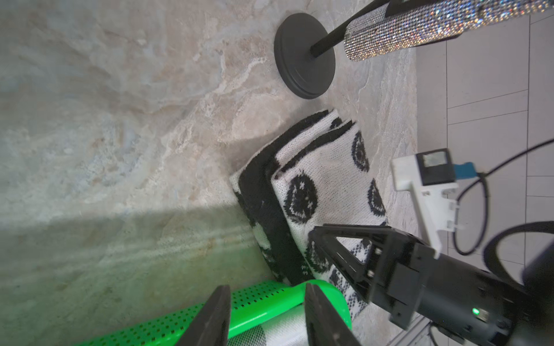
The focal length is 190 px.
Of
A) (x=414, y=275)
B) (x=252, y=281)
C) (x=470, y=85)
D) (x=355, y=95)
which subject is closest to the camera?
(x=414, y=275)

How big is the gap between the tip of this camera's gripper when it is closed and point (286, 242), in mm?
167

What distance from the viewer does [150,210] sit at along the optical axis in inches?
7.90

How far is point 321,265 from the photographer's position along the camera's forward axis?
0.276 meters

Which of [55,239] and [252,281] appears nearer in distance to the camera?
[55,239]

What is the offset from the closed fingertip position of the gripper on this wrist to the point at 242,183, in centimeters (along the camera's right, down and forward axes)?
(-3.4, -4.3, 12.2)

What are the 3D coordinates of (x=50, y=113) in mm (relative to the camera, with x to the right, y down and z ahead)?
(-185, -50, 161)

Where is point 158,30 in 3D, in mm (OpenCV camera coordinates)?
(-117, -141, 199)

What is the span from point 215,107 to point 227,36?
0.275 ft

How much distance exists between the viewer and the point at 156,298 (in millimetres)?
205

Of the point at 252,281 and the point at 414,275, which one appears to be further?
the point at 252,281

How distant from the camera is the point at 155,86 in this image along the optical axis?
0.199m

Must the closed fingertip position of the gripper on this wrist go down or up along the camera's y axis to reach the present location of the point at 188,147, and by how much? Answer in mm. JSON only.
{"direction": "up", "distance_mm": 81}

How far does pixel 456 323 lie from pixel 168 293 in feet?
0.885

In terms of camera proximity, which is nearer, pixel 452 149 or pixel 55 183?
pixel 55 183

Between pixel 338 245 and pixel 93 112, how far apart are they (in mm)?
275

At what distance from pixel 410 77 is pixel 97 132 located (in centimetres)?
60.6

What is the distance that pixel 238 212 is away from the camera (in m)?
0.250

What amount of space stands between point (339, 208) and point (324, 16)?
29.4cm

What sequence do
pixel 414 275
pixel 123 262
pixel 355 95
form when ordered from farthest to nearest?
pixel 355 95 > pixel 123 262 > pixel 414 275

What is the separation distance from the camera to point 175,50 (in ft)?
0.682

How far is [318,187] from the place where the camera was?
279 mm

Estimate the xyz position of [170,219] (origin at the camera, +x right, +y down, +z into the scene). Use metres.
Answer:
(-0.111, 0.044, 0.210)

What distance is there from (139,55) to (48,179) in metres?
0.131

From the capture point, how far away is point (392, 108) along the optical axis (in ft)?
1.424

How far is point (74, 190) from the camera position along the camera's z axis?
170 millimetres

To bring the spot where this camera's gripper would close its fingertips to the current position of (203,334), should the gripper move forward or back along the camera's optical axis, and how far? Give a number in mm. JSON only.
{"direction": "back", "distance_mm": 34}
